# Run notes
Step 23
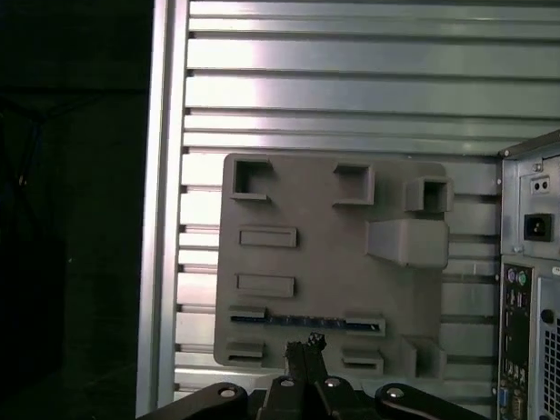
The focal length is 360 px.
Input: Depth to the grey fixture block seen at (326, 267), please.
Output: 34.8 centimetres
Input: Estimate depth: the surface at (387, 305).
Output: 34.6 centimetres
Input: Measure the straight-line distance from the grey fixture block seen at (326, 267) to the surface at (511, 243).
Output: 17.7 centimetres
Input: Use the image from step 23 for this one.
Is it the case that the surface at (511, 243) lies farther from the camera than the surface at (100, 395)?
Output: No
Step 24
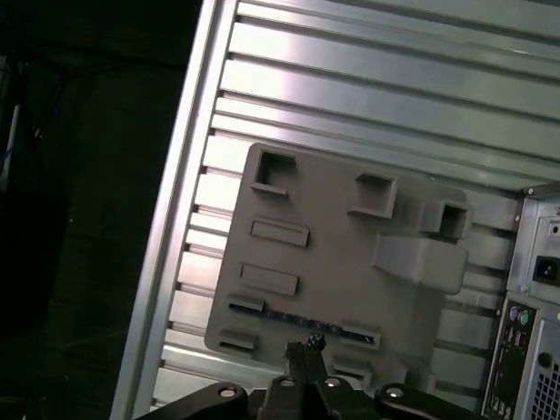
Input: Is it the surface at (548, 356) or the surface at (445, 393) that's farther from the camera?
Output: The surface at (445, 393)
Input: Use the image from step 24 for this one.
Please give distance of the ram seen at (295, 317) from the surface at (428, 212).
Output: 15.9 centimetres
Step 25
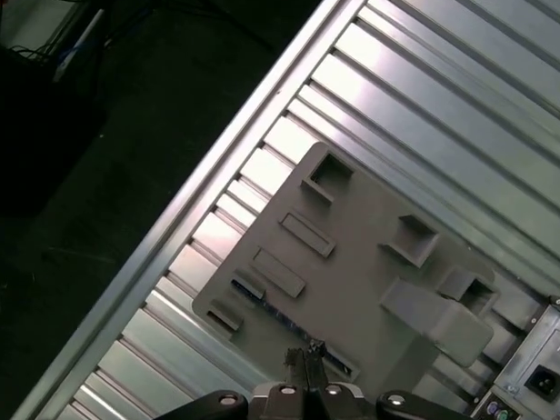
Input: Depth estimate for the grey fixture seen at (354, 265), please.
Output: 34.4 centimetres
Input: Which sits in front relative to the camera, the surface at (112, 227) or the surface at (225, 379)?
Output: The surface at (225, 379)
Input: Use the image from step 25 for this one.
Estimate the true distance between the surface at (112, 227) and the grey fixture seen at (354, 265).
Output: 103.7 centimetres
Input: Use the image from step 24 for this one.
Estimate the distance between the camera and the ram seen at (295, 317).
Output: 34.2 centimetres
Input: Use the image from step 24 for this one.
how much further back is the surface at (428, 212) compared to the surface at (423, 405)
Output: 23.0 centimetres
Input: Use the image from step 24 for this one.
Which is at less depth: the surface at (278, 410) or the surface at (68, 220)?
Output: The surface at (278, 410)
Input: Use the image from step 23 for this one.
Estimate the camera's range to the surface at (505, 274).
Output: 33.4 centimetres
